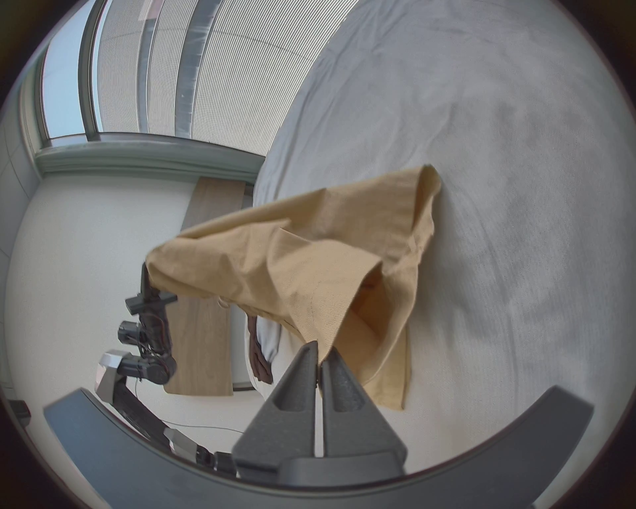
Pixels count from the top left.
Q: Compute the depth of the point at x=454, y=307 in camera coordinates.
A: 4.3 in.
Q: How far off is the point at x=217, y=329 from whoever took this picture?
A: 32.8 in.
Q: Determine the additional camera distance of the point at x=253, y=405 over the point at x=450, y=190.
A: 21.6 in.
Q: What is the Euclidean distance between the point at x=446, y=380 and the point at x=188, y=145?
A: 61.7 in.
